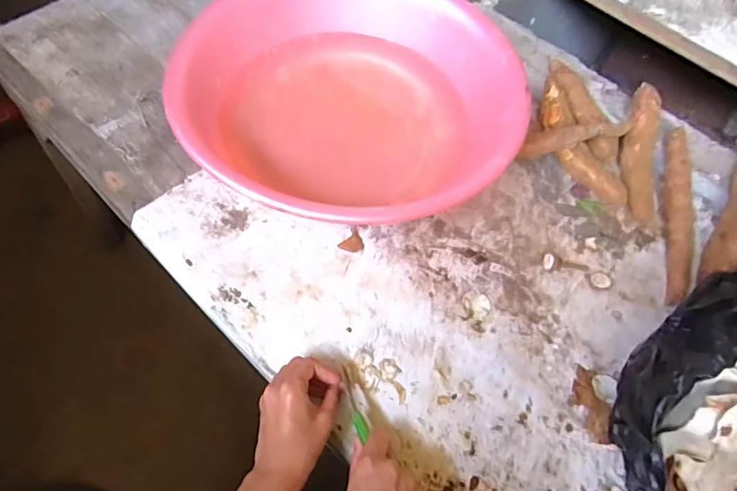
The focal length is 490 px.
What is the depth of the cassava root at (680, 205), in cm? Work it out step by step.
Edge pixels: (675, 126), (681, 301)
Actual size ≈ 21.1 cm
Size in pixels = √((681 − 675)² + (301 − 126)²) = 175 px
Distance from the camera = focal length × actual size ÷ size in pixels = 490 × 21.1 ÷ 175 = 59.1 cm
